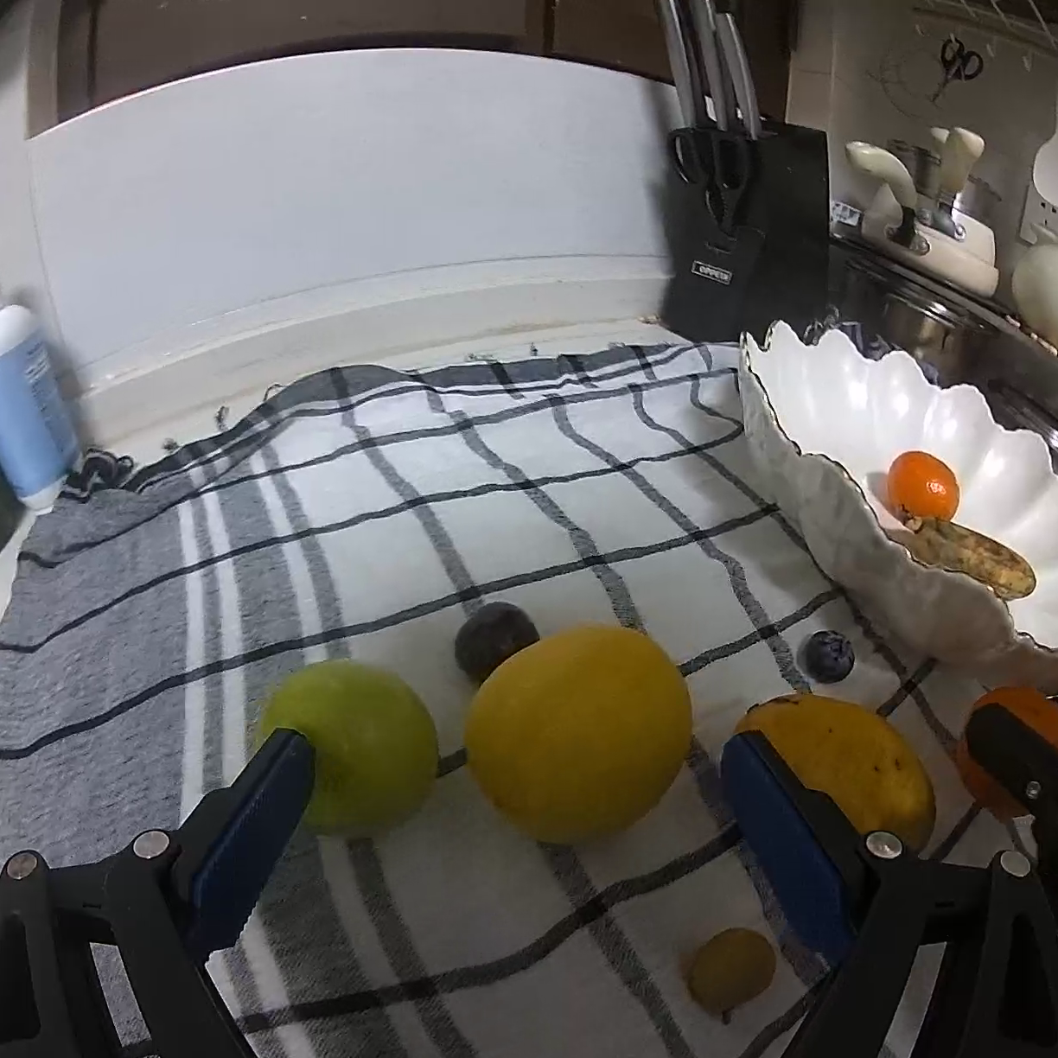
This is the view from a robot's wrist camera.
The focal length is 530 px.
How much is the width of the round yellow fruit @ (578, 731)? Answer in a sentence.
The breadth of the round yellow fruit @ (578, 731) is about 5.6 cm.
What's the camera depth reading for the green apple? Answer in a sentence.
The green apple lies at roughly 11.7 cm from the camera.
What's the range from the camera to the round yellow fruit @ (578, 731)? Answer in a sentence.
Relative to the camera, the round yellow fruit @ (578, 731) sits at a depth of 11.5 cm.
